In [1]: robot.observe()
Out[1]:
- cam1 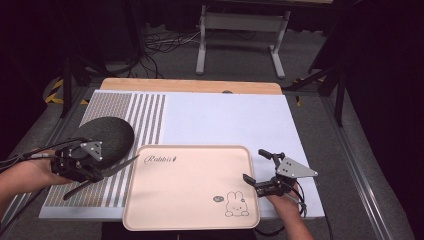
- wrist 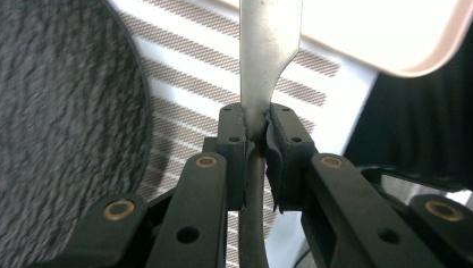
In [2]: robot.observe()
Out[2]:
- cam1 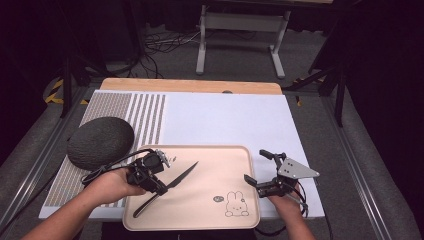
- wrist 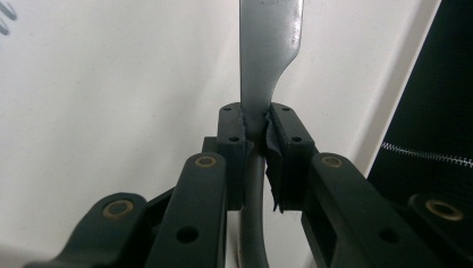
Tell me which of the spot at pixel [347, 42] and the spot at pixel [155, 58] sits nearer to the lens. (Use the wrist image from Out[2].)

the spot at pixel [155, 58]

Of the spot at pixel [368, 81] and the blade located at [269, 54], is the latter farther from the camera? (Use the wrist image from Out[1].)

no

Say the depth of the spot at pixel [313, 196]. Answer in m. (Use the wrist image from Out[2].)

0.075 m

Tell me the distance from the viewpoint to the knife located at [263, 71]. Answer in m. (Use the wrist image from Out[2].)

0.100 m

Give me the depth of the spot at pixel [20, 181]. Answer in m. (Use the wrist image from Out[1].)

0.168 m

